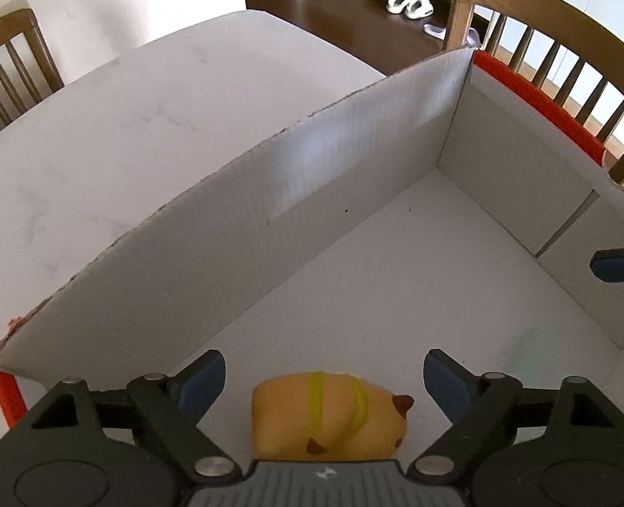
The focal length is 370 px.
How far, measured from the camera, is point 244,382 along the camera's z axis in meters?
0.185

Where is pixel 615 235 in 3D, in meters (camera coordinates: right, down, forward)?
(0.188, -0.013, 0.177)

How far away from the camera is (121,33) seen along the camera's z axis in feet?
2.756

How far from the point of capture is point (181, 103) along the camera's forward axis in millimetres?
287

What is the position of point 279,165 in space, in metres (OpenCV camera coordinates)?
(-0.013, -0.035, 0.148)

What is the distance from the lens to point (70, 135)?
0.905 ft

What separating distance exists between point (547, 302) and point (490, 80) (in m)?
0.151

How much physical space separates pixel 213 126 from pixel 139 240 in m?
0.180

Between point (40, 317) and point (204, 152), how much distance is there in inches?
7.25

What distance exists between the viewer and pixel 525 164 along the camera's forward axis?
211 mm

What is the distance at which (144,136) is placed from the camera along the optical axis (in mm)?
269

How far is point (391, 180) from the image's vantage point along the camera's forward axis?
0.747ft

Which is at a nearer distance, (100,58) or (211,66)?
(211,66)

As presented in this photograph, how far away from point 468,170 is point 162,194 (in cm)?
21.5

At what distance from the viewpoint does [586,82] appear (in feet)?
4.012

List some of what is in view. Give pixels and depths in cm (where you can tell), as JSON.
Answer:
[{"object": "white cardboard box", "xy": [279, 203], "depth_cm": 16.3}, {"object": "yellow squishy animal toy", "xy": [329, 416]}, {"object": "white table", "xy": [78, 133], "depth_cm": 27.7}]

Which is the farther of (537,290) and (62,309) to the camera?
(537,290)

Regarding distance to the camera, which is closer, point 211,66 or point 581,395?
point 581,395
